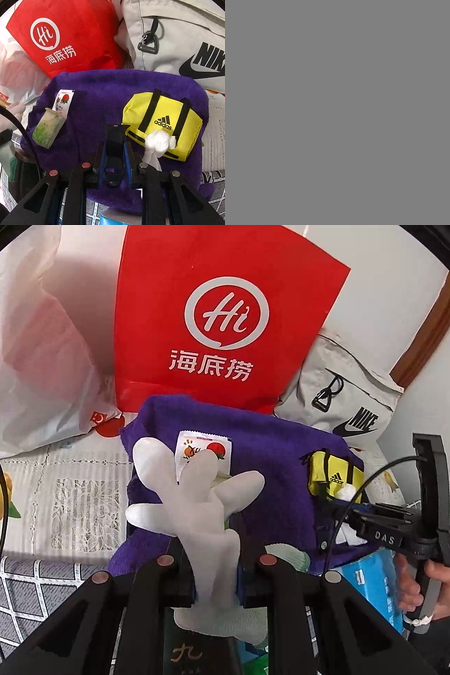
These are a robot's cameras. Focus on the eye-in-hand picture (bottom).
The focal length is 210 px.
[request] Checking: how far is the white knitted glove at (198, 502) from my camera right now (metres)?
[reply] Approximately 0.094 metres
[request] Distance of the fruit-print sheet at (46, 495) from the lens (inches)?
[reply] Approximately 6.5 inches
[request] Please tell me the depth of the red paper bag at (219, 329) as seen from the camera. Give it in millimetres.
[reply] Approximately 195 millimetres
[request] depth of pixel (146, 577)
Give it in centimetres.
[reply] Approximately 6.2 centimetres
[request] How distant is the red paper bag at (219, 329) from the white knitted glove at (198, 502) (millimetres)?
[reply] Approximately 181 millimetres
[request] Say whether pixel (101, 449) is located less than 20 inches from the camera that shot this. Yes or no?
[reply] Yes
